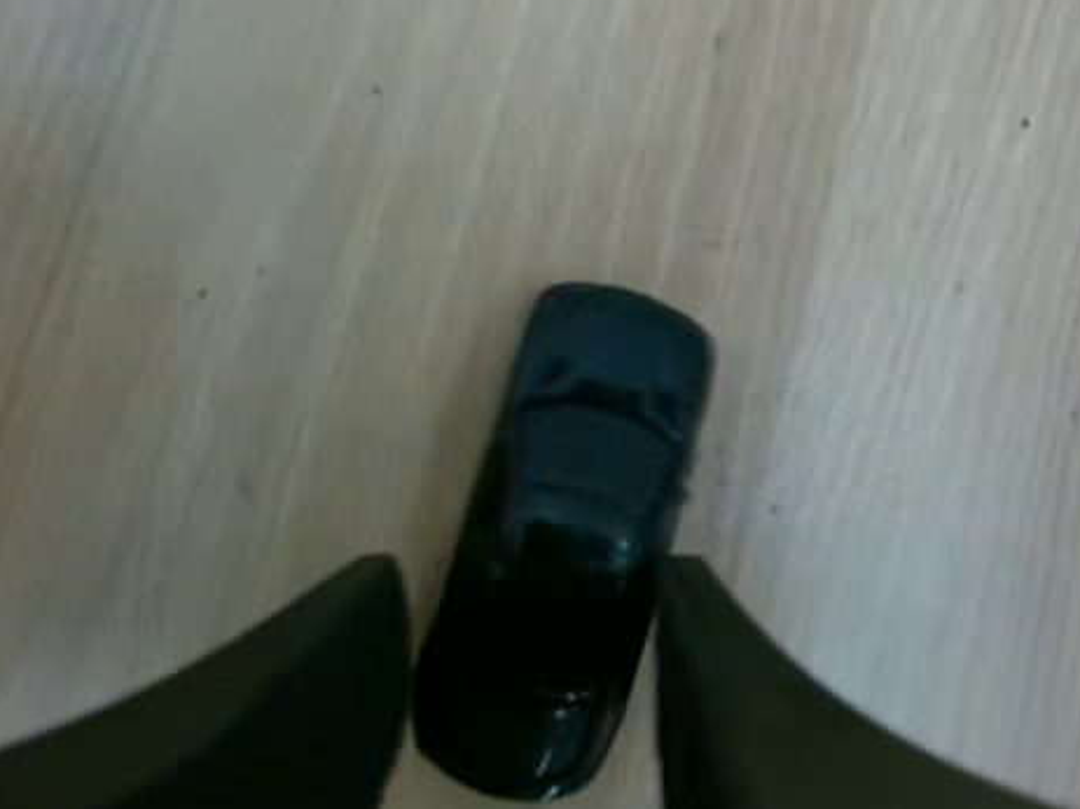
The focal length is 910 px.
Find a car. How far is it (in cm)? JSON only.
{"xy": [583, 471], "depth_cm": 11.5}
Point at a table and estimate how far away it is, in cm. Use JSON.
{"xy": [999, 127], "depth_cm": 14.7}
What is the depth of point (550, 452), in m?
0.115
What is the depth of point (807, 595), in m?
0.137
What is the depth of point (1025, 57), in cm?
14.9
